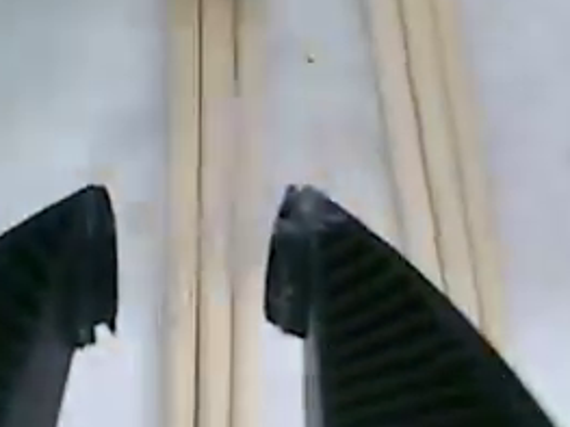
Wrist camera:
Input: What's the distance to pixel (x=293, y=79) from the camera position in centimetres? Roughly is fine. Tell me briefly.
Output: Looking through the camera, pixel (x=293, y=79) is about 17 centimetres away.
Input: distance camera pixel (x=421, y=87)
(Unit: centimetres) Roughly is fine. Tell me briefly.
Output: The camera depth at pixel (x=421, y=87) is 18 centimetres.
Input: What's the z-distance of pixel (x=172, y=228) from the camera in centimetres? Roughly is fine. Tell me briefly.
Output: In camera coordinates, pixel (x=172, y=228) has a depth of 17 centimetres.
